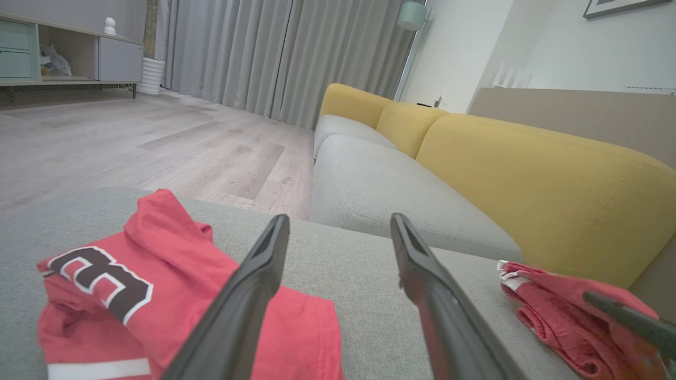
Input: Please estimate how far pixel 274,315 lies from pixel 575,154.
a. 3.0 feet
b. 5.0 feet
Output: a. 3.0 feet
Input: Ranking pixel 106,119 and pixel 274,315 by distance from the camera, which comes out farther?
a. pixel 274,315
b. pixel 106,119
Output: b. pixel 106,119
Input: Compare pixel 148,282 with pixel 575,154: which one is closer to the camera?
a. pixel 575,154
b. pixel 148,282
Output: b. pixel 148,282
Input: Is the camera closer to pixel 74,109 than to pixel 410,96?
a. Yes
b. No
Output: a. Yes
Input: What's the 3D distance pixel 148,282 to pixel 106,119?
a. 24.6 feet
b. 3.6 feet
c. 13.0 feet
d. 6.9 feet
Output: d. 6.9 feet
